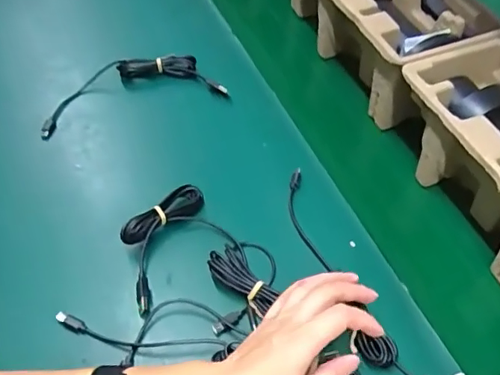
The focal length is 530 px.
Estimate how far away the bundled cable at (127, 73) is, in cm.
62.3
